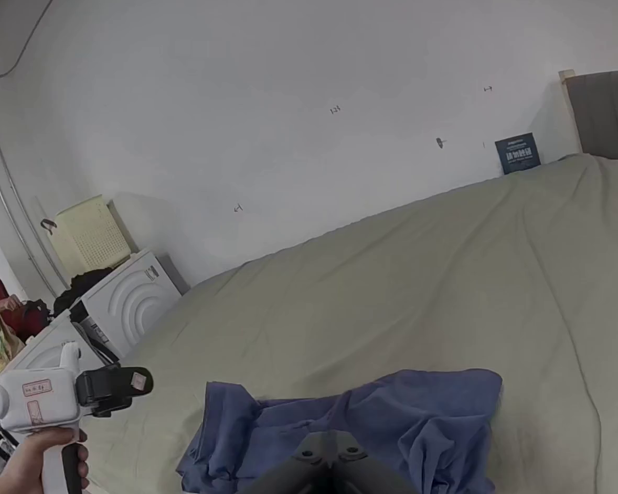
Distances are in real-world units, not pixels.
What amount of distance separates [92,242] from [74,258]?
0.148 metres

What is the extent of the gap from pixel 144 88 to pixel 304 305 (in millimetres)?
1522

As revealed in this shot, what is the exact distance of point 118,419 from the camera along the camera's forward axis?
0.618 metres

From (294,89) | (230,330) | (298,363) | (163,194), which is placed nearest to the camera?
(298,363)

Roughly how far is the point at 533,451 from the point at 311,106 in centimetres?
130.8

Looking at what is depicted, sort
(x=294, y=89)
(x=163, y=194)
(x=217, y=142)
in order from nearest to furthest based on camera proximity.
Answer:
1. (x=294, y=89)
2. (x=217, y=142)
3. (x=163, y=194)

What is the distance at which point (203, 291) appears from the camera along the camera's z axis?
139.2cm

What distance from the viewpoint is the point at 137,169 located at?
158.1 centimetres

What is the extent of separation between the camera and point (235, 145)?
136.8 cm

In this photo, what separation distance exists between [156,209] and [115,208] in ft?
1.294

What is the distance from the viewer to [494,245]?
0.537m

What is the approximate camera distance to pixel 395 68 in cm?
104.1

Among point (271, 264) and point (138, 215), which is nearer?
point (271, 264)

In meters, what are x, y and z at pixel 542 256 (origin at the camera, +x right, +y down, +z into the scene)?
(0.414, -0.004, 0.426)

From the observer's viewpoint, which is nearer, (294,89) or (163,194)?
(294,89)

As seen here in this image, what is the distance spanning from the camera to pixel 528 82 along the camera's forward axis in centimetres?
87.8

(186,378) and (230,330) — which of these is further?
(230,330)

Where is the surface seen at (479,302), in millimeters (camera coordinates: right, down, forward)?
(271, 79, 415)

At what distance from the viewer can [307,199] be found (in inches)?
54.08

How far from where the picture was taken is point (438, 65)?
0.983 meters

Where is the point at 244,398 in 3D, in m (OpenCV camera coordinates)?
(-0.093, 0.204, 0.366)

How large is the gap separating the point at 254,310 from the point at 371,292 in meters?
0.378

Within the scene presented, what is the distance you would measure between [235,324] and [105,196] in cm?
161.5
